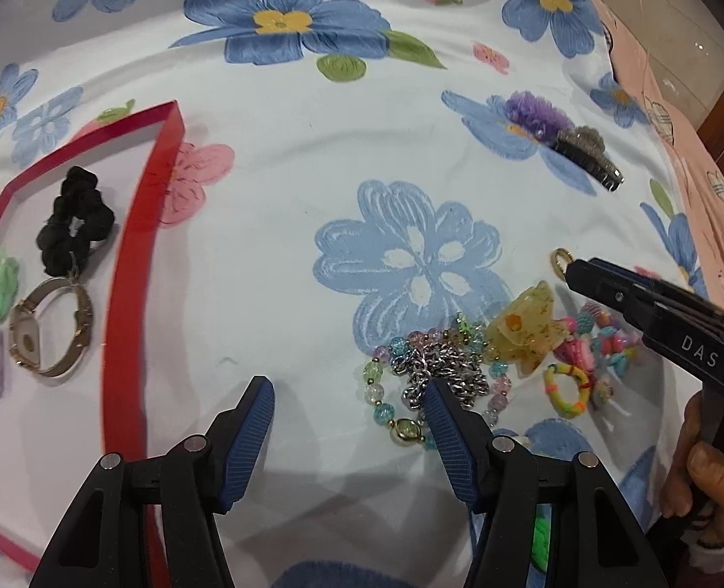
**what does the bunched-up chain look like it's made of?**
It looks like silver-colored metal.

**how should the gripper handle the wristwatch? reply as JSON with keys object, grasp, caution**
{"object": "wristwatch", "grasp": "pinch the band gently and lift straight up", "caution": "keep the jaws off the watch face and don't squeeze hard"}

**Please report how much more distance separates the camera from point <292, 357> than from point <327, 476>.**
0.9 in

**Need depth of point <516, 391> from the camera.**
5.0 in

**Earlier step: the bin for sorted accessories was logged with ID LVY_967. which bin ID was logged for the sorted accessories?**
The logged bin ID was LVY_967.

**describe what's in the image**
A two-fingered black gripper is over a floral cloth scattered with beaded jewelry, a silver chain and hair accessories, with a red-rimmed tray holding a watch and a black scrunchie on the left and part of a hand holding a black tool on the right.

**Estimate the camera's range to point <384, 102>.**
8.6 in

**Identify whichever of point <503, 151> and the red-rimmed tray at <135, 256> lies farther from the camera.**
point <503, 151>

